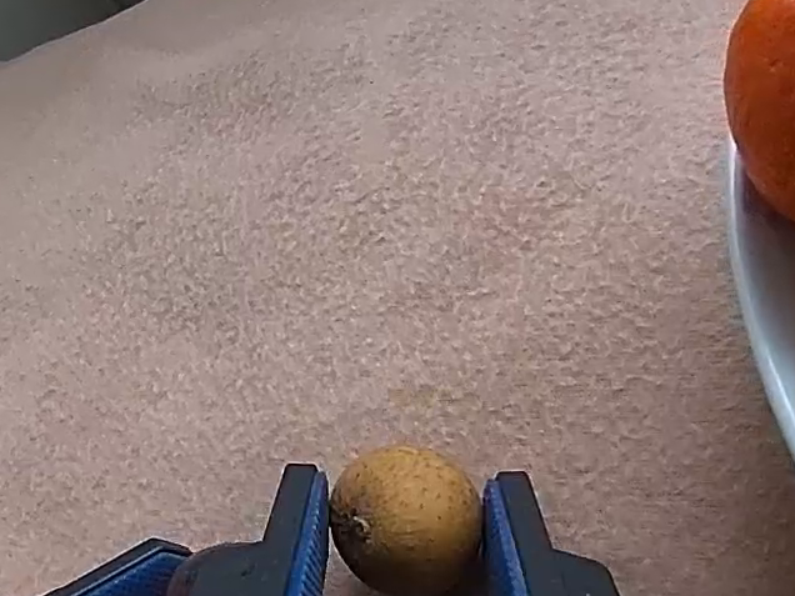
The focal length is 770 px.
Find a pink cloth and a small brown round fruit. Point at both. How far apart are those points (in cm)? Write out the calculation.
Pink cloth: at (401, 183), depth ≈ 17.8 cm
Small brown round fruit: at (401, 510), depth ≈ 11.2 cm
Offset across the image ≈ 5.9 cm
Depth offset = 17.8 − 11.2 = 6.6 cm
Straight-line distance = √(offset across the image² + depth offset²) = √(5.9² + 6.6²) = 8.9 cm
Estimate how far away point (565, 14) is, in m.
0.188
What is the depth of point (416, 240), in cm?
16.8
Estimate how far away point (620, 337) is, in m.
0.135
